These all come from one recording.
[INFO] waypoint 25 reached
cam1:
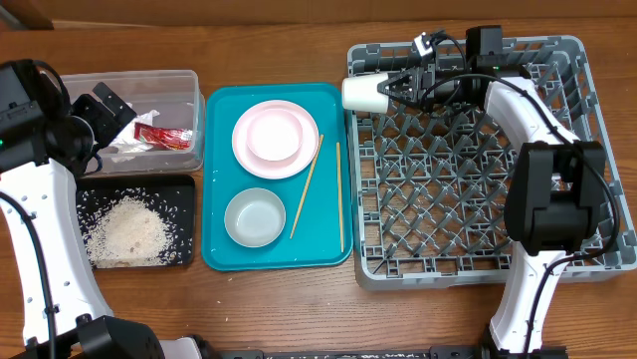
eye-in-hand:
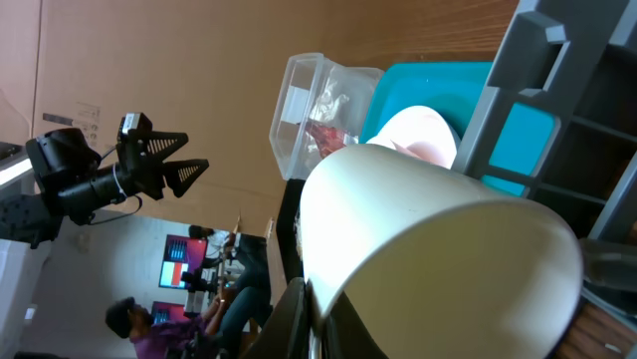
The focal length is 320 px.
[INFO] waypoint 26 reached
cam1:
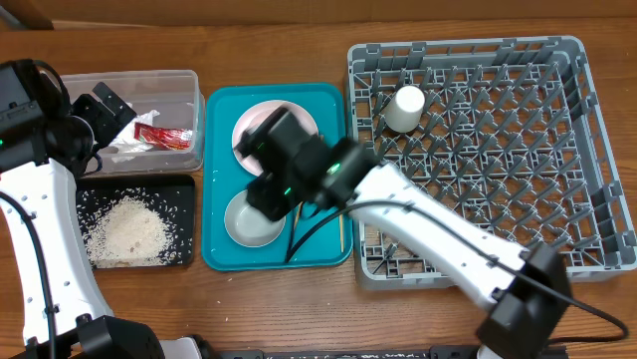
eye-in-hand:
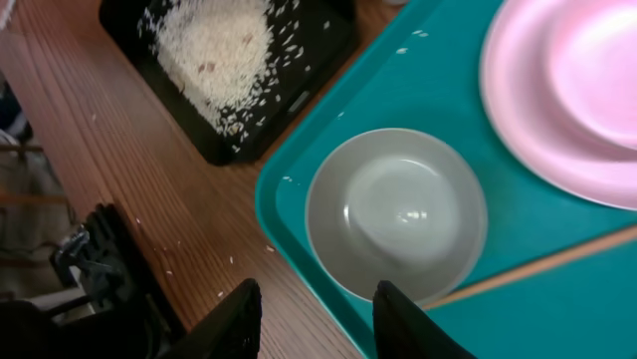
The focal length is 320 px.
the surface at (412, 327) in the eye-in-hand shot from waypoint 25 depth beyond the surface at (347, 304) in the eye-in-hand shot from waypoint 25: 5.3 cm
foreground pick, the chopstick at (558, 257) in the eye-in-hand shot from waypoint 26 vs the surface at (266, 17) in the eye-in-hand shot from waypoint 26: The chopstick at (558, 257) in the eye-in-hand shot from waypoint 26
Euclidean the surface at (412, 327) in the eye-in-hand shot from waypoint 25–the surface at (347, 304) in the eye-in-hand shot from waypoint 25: 6.9 cm
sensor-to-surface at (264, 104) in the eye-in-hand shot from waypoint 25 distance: 95.7 cm
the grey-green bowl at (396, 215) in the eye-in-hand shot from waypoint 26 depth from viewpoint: 26.1 cm
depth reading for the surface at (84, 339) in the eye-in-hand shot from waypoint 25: 360.6 cm
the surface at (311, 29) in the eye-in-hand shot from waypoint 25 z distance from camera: 90.3 cm
